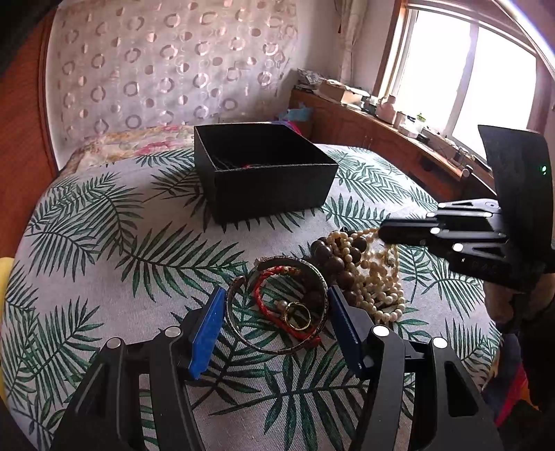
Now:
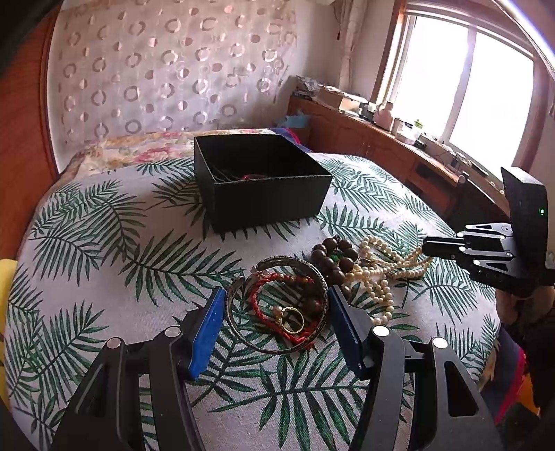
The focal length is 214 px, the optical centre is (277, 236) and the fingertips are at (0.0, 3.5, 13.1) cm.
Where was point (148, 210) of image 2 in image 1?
[146, 202]
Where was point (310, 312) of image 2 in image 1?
[316, 307]
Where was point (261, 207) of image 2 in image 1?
[264, 197]
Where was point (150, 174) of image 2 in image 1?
[149, 165]
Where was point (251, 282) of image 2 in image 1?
[254, 275]
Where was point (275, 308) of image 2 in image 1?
[280, 303]
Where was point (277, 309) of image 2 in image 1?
[282, 304]
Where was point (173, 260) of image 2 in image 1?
[172, 252]
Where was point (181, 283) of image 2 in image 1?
[180, 277]
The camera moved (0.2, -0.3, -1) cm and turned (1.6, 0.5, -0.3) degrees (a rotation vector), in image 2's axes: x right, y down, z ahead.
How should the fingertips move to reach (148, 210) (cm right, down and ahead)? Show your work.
Same point in image 1: (146, 202)
Lens distortion: too large to triangulate
Depth: about 20.7 cm
Right of the camera: about -14.4 cm
Down from the camera: about -2.8 cm
From the fingertips = (right, down, depth) - fingertips = (-14.4, -2.8, 20.7) - (0.0, 3.5, 13.1) = (-14.4, -6.3, 7.6) cm
Between the fingers? no
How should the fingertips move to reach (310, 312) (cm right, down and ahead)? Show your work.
Same point in image 1: (316, 307)
Lens distortion: small
Corrected for the turn = (316, 307) rotated by (-1.6, -0.5, 0.3) degrees = (314, 314)
Shift in x = 314 - 310 = 4 px, too small to triangulate
Depth: about 15.1 cm
Right of the camera: about 2.5 cm
Down from the camera: about 5.7 cm
From the fingertips = (right, down, depth) - fingertips = (2.5, 5.7, 15.1) - (0.0, 3.5, 13.1) = (2.5, 2.2, 2.0) cm
Between the fingers? no
